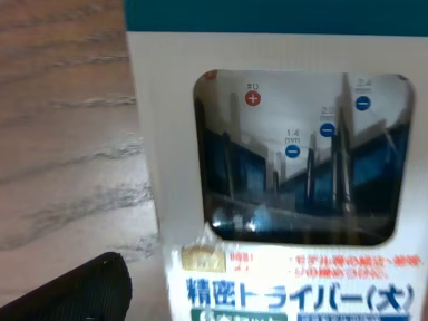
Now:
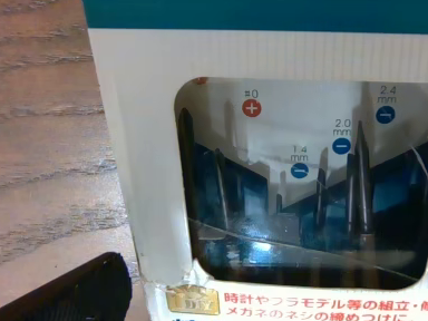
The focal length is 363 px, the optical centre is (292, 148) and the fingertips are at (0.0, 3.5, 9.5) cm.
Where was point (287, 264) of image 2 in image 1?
[283, 228]
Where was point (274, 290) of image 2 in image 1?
[272, 248]
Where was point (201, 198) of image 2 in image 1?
[210, 174]
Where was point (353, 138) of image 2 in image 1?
[337, 123]
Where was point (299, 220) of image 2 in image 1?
[292, 192]
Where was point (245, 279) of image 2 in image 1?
[248, 238]
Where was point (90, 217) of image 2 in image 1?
[112, 196]
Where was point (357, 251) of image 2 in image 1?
[341, 217]
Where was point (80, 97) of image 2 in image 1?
[109, 91]
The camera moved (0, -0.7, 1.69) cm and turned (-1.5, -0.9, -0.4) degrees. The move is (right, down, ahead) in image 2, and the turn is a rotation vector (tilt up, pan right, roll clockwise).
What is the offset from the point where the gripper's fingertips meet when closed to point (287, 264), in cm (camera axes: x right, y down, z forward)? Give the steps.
In image 1: (283, 228)
Lens distortion: small
Corrected for the turn = (283, 228) rotated by (1.5, 0.9, 0.4) degrees = (288, 218)
Shift in y = 218 - 264 = -46 px
Pixels from centre = 218 - 148 = 70 px
Depth = (focal length · move down - pixels from centre · move ahead) / shift = (363 · (-0.7) - 70 · 1.69) / (-46) = (-254.1 - 118.3) / (-46) = -372.4 / (-46) = 8.1 cm
Right of the camera = (x - centre x) · depth / focal length = (287 - 292) · 8.1 / 363 = -0.1 cm
Down from the camera = (y - centre y) · depth / focal length = (264 - 148) · 8.1 / 363 = 2.6 cm
From the fingertips = (right, down, depth) - fingertips = (-0.1, 2.6, 8.1) - (0.0, 3.5, 9.5) = (-0.1, -0.9, -1.4) cm
Between the fingers? maybe
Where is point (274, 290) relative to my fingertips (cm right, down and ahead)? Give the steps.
In image 1: (272, 248)
Lens distortion: small
Corrected for the turn = (272, 248) rotated by (1.5, 0.9, 0.4) degrees = (277, 238)
Shift in y = 238 - 290 = -52 px
Pixels from centre = 238 - 148 = 90 px
Depth = (focal length · move down - pixels from centre · move ahead) / shift = (363 · (-0.7) - 90 · 1.69) / (-52) = (-254.1 - 152.1) / (-52) = -406.2 / (-52) = 7.8 cm
Right of the camera = (x - centre x) · depth / focal length = (274 - 292) · 7.8 / 363 = -0.4 cm
Down from the camera = (y - centre y) · depth / focal length = (290 - 148) · 7.8 / 363 = 3.1 cm
From the fingertips = (right, down, depth) - fingertips = (-0.4, 3.1, 7.8) - (0.0, 3.5, 9.5) = (-0.4, -0.4, -1.7) cm
Between the fingers? maybe
